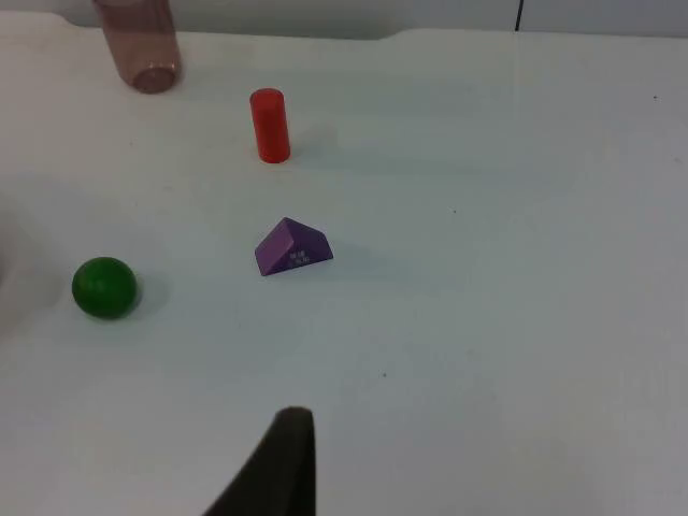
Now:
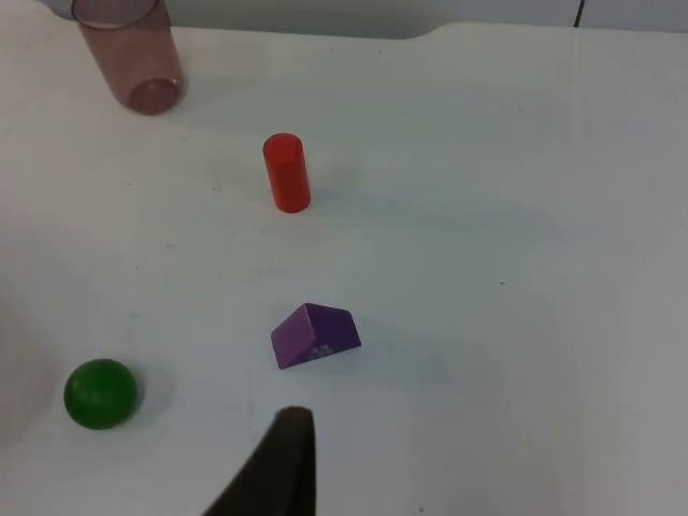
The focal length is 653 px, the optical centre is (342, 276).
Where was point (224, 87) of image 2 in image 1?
[216, 74]
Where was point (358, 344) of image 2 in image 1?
[331, 257]
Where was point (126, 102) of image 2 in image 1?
[130, 82]
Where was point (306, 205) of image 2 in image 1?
[287, 158]
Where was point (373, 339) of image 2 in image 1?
[344, 256]
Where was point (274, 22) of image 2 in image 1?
[260, 31]
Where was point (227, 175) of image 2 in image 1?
[217, 137]
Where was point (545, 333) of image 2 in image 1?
[491, 248]
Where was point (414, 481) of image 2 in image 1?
[378, 355]
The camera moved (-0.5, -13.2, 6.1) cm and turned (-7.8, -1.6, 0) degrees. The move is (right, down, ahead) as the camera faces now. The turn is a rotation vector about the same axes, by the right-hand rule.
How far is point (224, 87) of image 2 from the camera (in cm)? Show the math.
Match in image 1: (216, 74)
Lens distortion: small
Corrected for the turn = (216, 74) rotated by (7.8, 1.6, 0) degrees = (229, -27)
Disparity in y = -27 - 87 = -114 px
Pixels from centre = -27 - 276 = -303 px
Depth = (focal length * move down - pixels from centre * move ahead) / disparity = (653 * (-13.2) - (-303) * 6.1) / (-114) = (-8619.6 - (-1848.3)) / (-114) = -6771.3 / (-114) = 59.4 cm
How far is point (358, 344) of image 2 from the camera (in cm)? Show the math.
Match in image 1: (331, 257)
Lens distortion: small
Corrected for the turn = (331, 257) rotated by (7.8, 1.6, 0) degrees = (349, 167)
Disparity in y = 167 - 344 = -177 px
Pixels from centre = 167 - 276 = -109 px
Depth = (focal length * move down - pixels from centre * move ahead) / disparity = (653 * (-13.2) - (-109) * 6.1) / (-177) = (-8619.6 - (-664.9)) / (-177) = -7954.7 / (-177) = 44.9 cm
